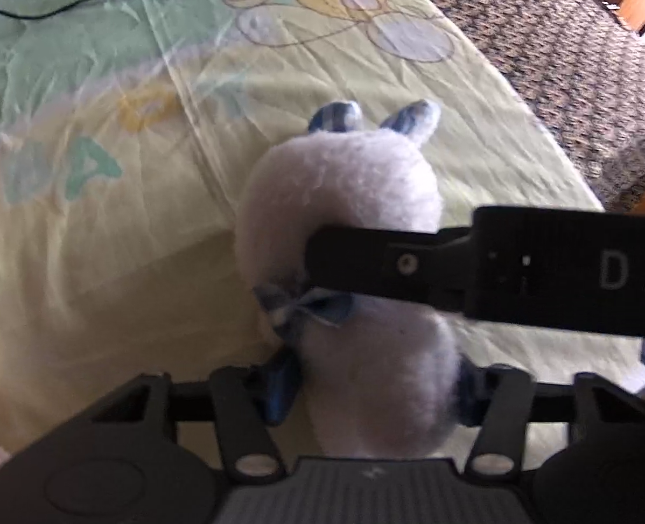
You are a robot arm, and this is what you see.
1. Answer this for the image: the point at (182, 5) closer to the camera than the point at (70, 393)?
No
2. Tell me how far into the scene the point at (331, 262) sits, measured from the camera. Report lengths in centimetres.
Approx. 10.7 centimetres
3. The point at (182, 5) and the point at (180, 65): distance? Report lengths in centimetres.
Approx. 7.4 centimetres
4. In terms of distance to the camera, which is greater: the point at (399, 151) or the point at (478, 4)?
The point at (478, 4)
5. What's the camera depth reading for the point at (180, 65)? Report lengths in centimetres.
Approx. 21.4 centimetres
